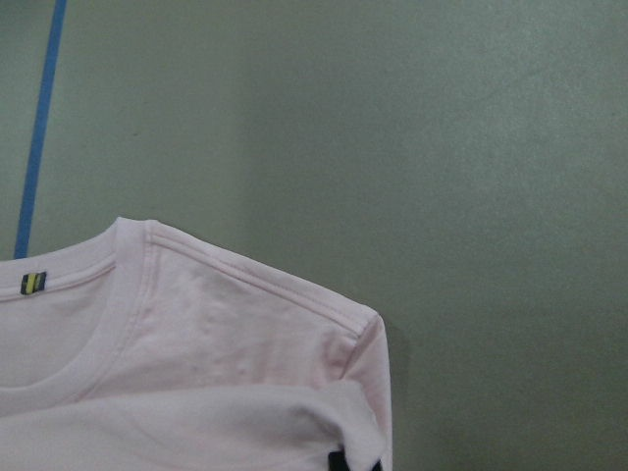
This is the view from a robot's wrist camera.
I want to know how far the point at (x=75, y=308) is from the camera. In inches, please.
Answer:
10.0 inches
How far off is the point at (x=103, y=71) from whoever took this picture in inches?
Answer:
11.6 inches
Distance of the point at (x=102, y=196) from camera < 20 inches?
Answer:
yes
